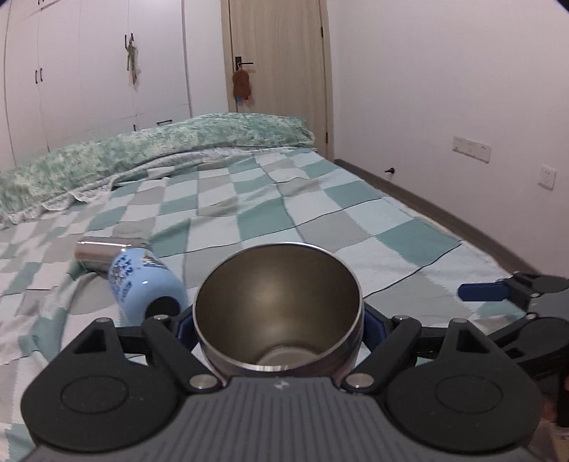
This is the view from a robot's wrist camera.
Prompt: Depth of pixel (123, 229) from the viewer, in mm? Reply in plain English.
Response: Pixel (123, 229) sits 512 mm from the camera.

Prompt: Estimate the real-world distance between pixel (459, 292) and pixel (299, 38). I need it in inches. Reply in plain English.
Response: The direct distance between pixel (459, 292) and pixel (299, 38) works out to 90.5 in.

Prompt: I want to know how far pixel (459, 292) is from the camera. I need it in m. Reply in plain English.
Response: Measured from the camera, pixel (459, 292) is 0.226 m away.

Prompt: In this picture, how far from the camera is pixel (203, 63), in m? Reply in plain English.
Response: The estimated depth of pixel (203, 63) from the camera is 1.682 m.

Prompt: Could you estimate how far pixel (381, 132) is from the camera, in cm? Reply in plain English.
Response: The distance from the camera to pixel (381, 132) is 176.6 cm.

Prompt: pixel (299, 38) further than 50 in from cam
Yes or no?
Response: yes

